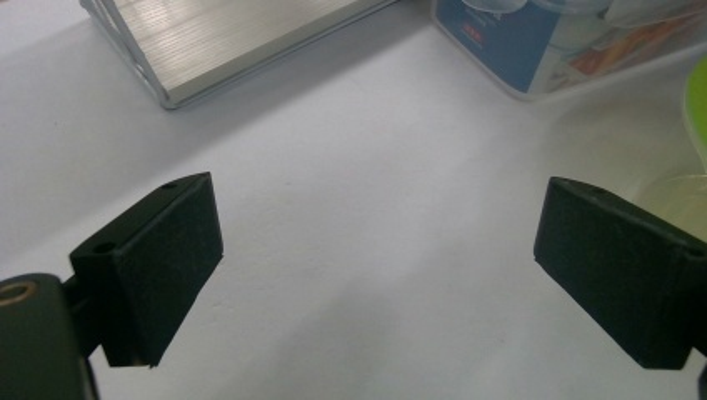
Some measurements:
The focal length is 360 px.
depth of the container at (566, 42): 17 cm
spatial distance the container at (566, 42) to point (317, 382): 19 cm
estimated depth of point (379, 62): 24 cm
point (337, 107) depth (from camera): 21 cm
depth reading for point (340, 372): 13 cm
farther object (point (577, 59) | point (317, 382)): point (577, 59)
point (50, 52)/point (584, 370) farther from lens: point (50, 52)
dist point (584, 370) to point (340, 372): 9 cm
